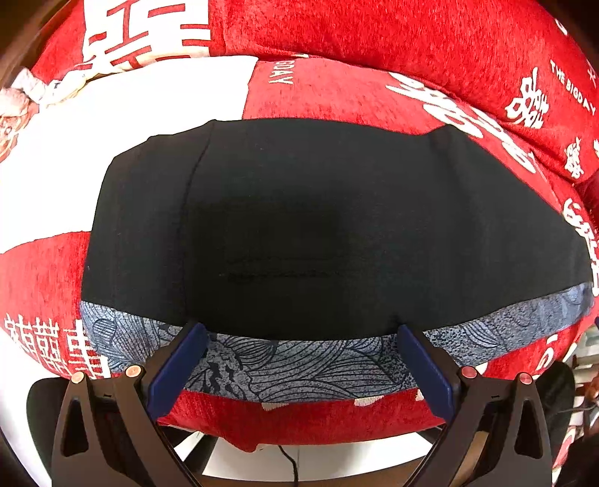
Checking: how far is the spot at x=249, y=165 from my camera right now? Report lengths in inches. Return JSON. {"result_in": 5.1}
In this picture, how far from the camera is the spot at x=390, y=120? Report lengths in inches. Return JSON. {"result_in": 8.3}
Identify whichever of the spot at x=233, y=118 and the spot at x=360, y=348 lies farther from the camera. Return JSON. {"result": "spot at x=233, y=118"}
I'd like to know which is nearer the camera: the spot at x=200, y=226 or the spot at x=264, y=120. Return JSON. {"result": "spot at x=200, y=226"}
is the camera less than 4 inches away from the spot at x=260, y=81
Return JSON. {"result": false}
